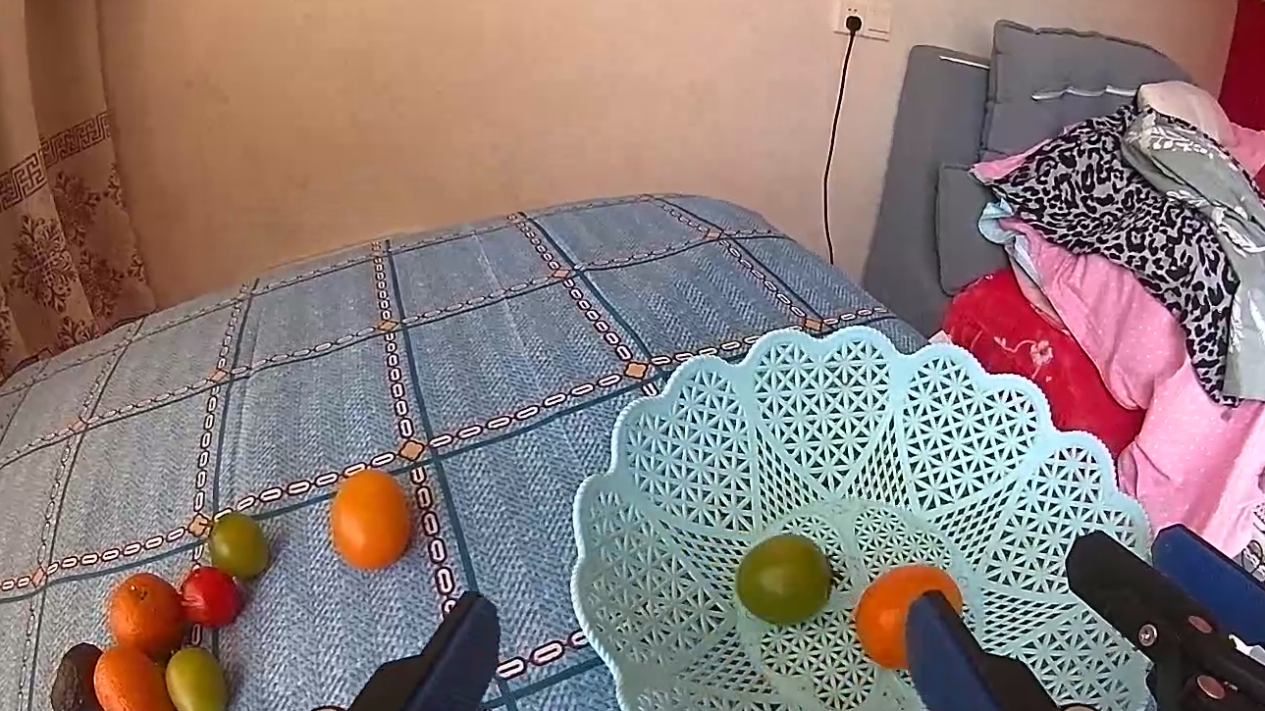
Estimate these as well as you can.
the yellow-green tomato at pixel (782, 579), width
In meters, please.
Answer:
0.036 meters
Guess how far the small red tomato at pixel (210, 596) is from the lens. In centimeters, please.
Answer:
18.5 centimeters
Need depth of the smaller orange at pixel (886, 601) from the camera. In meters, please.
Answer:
0.197 meters
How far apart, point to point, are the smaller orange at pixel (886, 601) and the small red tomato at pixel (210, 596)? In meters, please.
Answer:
0.269 meters
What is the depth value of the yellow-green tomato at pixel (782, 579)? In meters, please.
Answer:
0.211 meters
